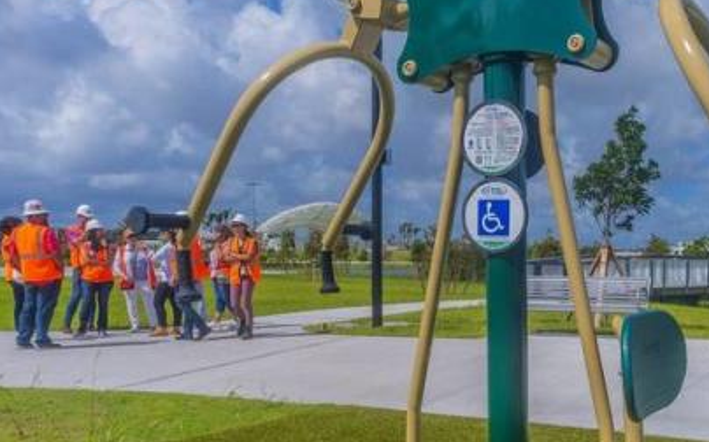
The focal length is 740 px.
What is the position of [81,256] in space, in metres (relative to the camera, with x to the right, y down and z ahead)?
(-3.45, 0.54, 10.84)

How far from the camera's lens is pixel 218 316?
12.8 metres

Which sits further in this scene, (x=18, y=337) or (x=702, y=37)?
(x=18, y=337)

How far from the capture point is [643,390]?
6.65ft

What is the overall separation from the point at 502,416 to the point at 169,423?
390cm

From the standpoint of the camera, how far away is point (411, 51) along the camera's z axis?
2554 millimetres

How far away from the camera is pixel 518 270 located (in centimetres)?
234

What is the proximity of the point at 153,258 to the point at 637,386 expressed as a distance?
34.1ft

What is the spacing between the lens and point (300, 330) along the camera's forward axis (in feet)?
38.0

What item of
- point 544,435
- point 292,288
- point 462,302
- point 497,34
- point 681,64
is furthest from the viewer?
point 292,288

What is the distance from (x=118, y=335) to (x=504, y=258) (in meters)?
10.1

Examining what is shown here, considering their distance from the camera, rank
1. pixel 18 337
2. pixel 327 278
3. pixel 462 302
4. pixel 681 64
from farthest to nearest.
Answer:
pixel 462 302, pixel 18 337, pixel 327 278, pixel 681 64

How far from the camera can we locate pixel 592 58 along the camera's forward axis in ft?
7.16

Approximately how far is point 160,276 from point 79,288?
101 cm

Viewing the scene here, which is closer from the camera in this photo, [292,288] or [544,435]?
[544,435]

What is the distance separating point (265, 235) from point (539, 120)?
171 ft

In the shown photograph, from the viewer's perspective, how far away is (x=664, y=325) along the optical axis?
2.21 meters

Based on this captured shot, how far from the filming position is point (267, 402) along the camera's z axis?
629cm

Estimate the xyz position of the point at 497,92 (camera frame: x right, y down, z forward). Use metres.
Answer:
(0.46, -0.41, 2.37)

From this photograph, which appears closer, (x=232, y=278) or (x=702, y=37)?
(x=702, y=37)

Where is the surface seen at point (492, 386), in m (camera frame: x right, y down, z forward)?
(0.45, 0.54, 2.33)

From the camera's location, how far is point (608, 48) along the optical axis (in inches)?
87.1

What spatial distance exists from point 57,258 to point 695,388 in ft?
24.5
